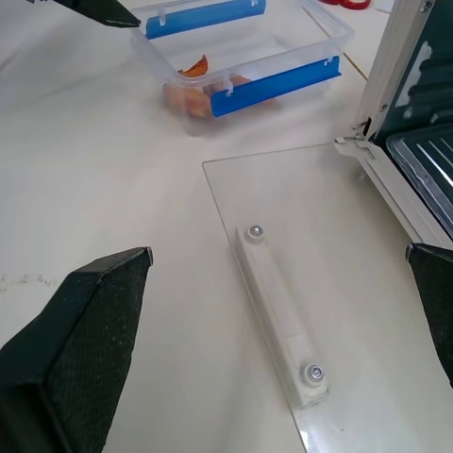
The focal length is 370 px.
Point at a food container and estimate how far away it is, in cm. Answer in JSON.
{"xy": [244, 41], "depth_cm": 44.0}
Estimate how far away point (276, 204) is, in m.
0.307
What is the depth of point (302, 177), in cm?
32.8
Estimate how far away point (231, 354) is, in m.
0.233
